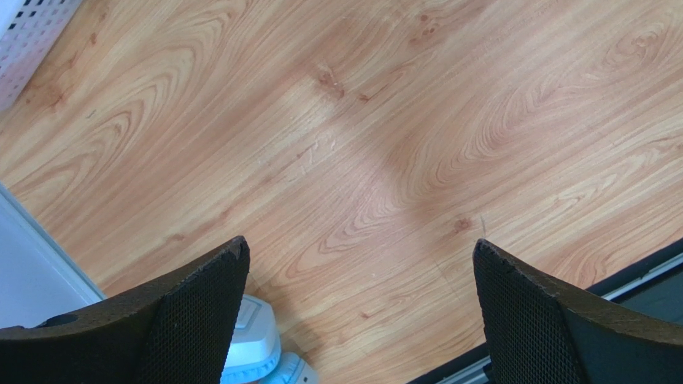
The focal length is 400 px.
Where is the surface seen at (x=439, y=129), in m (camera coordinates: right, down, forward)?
(0.083, -0.053, 0.333)

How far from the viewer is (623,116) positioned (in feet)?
1.015

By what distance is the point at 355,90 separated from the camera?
0.335m

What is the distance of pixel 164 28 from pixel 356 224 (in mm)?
236

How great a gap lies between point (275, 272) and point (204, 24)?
231 millimetres

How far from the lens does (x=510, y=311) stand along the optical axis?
10.7cm

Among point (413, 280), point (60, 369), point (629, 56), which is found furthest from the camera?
point (413, 280)

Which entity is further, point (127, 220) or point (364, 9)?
point (127, 220)

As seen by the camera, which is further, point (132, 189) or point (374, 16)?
point (132, 189)

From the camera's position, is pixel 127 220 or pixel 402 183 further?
pixel 127 220

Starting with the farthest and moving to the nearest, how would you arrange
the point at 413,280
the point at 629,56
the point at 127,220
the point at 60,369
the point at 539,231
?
the point at 127,220 > the point at 413,280 > the point at 539,231 > the point at 629,56 > the point at 60,369

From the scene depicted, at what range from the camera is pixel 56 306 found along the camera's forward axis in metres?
0.458

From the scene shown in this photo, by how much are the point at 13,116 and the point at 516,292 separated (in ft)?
1.519

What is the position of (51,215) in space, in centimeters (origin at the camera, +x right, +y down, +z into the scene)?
(-29.0, 2.4, 40.9)

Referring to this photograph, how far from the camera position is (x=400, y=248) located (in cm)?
36.7

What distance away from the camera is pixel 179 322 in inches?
3.71

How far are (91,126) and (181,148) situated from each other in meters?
0.087

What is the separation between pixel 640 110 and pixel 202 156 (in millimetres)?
374

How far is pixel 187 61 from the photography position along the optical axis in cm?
34.9

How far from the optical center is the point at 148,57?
0.353 meters

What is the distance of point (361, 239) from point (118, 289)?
0.262 metres

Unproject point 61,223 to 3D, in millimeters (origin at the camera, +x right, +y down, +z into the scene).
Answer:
(-281, 32, 411)

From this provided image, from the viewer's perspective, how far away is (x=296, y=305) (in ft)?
1.307
